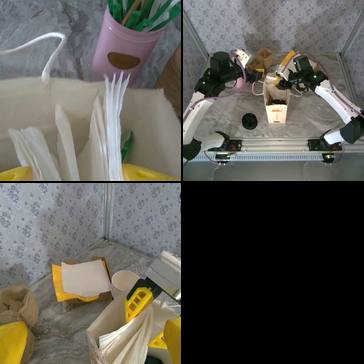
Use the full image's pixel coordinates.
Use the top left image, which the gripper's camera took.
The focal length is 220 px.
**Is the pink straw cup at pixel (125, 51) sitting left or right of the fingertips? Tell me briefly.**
Right.

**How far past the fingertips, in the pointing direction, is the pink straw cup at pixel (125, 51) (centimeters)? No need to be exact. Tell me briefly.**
Approx. 29cm.

